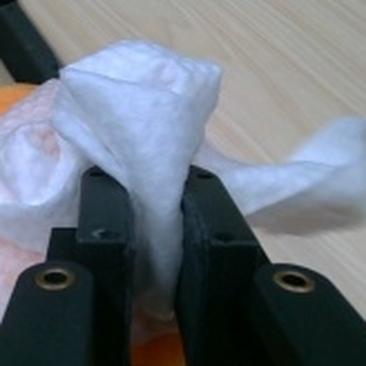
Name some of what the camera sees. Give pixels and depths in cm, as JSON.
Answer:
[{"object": "white wipe", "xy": [128, 121], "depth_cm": 8.2}]

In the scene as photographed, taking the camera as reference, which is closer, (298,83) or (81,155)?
(81,155)

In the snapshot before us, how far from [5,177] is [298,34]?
0.878 ft

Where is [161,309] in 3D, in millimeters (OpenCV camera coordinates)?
(-4, 23, 89)

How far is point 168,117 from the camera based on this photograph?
0.275 feet

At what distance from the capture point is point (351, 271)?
0.227m

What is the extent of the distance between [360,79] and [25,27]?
0.206 m

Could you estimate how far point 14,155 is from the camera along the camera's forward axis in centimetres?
8.8

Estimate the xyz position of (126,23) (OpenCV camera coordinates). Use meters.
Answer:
(-0.037, -0.103, 0.309)

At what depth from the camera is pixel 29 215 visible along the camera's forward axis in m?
0.086

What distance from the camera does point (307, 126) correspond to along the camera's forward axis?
27.3 cm

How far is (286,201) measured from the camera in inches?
3.89

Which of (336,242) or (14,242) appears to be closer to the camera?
(14,242)

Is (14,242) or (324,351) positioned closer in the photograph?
(324,351)

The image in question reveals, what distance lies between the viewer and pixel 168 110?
0.274ft

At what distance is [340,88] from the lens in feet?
0.957

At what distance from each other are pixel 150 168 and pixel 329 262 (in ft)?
0.533

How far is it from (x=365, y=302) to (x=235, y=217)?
0.523 feet
